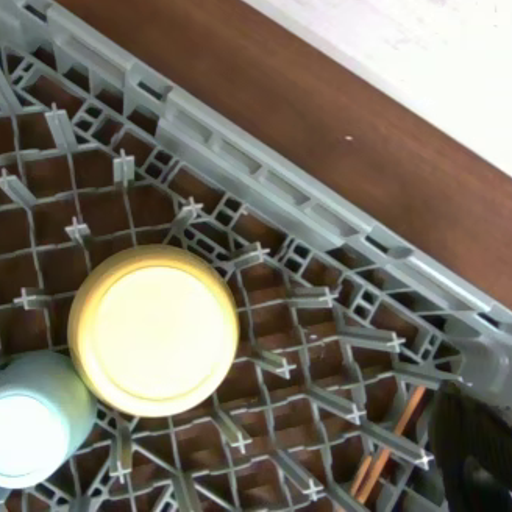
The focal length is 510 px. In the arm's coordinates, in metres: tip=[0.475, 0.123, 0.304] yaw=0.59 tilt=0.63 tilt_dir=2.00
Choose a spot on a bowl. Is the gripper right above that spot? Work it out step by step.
Bowl: at (152, 330)
Where the gripper would land: (140, 346)
Error right in the picture ≈ 0.007 m
Error up in the picture ≈ 0.010 m
Picture right, in the arm's axes = (cos(yaw), sin(yaw)) = (cos(0.59), sin(0.59)) = (0.831, 0.556)
Picture up, in the arm's axes = (-sin(yaw), cos(yaw)) = (-0.556, 0.831)
Move = error right · picture right + error up · picture up = 0.007 · (0.831, 0.556) + 0.010 · (-0.556, 0.831) = (0.000, 0.012) m
Target = tip + move = (0.475, 0.123) + (0.000, 0.012) = (0.475, 0.135) m
Distance to move = √(0.000² + 0.012²) = 0.012 m
Lined up (within 0.02 m)? 0.012 < 0.02, so yes
